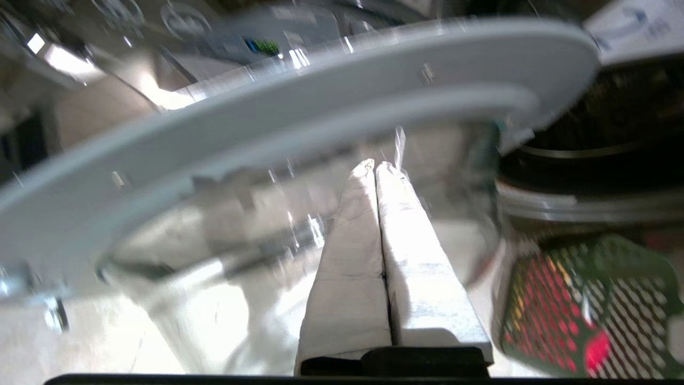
- Depth reading at the surface at (676, 129) in cm? Number only.
= 63.4
- Depth reading at the surface at (497, 299) in cm? Number only.
= 107.4
- Depth reading at the surface at (568, 149) in cm? Number only.
= 75.0
- Depth reading at the surface at (544, 151) in cm? Number only.
= 75.9
- Depth reading at the surface at (516, 299) in cm? Number only.
= 103.8
